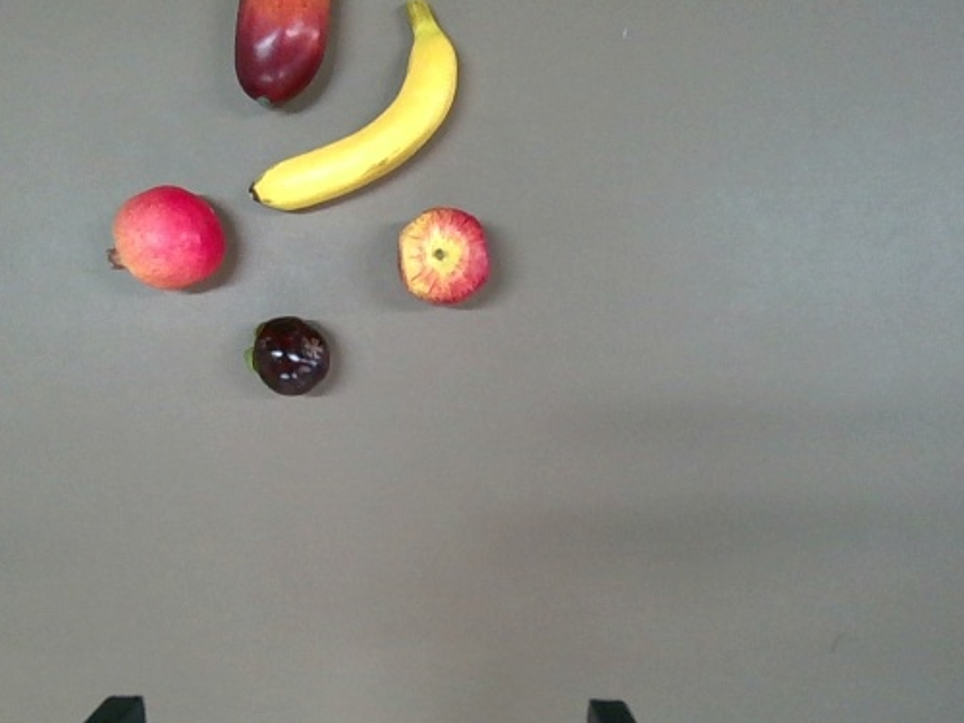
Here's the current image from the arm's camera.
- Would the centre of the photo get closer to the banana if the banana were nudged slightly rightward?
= yes
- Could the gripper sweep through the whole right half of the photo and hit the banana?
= no
